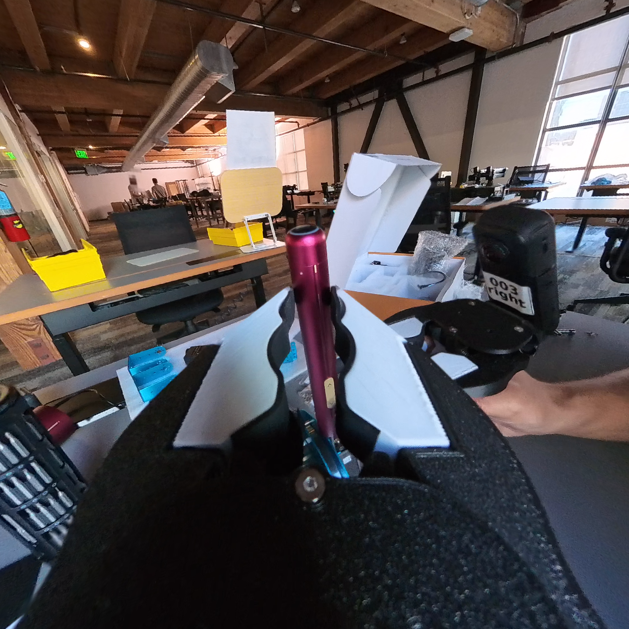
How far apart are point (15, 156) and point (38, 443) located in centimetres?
632.4

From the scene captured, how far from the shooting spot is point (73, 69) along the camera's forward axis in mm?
4608

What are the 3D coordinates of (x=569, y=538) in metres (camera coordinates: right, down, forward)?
(0.231, 0.202, 0.239)

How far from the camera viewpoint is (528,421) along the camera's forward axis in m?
0.215

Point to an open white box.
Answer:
(374, 218)

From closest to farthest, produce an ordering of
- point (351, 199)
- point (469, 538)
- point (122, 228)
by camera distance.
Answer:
point (469, 538)
point (351, 199)
point (122, 228)

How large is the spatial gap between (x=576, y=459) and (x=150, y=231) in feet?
7.135

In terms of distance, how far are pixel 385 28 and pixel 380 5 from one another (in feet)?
6.374

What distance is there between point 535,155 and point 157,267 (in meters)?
6.495

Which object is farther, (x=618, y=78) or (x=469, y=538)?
(x=618, y=78)

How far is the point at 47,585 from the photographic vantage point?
4.3 centimetres

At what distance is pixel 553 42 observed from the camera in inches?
163.52

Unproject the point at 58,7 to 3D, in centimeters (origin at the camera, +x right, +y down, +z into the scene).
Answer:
(-340.2, -407.6, 350.2)

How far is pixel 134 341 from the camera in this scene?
2.191 m

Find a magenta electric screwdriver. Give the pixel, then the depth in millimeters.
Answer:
(306, 265), 130 millimeters

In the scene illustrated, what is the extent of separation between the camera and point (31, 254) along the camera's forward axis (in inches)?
107.18

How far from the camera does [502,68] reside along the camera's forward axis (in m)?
4.675

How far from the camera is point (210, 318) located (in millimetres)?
2404

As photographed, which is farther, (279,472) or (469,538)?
(279,472)
